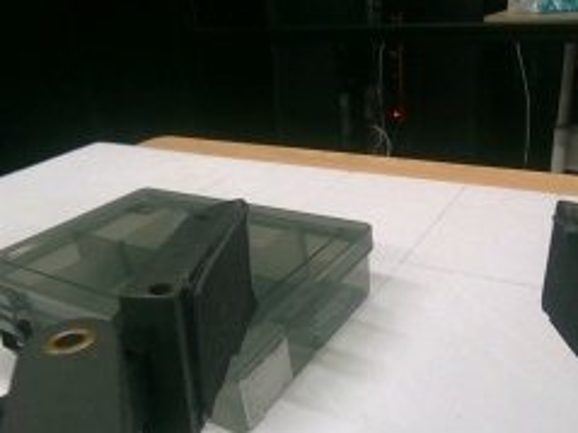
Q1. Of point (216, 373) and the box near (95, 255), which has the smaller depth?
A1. Point (216, 373), I think.

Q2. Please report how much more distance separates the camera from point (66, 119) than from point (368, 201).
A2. Close to 1.01 meters.

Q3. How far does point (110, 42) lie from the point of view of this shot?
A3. Maybe 1.56 meters.

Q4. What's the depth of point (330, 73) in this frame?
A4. Estimated at 1.67 meters.

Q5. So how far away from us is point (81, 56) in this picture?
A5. Estimated at 1.50 meters.

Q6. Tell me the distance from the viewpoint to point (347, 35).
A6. It's 1.22 meters away.

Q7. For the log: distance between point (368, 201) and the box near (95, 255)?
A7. I get 0.22 meters.

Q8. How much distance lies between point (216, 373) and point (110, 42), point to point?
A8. ~1.64 meters

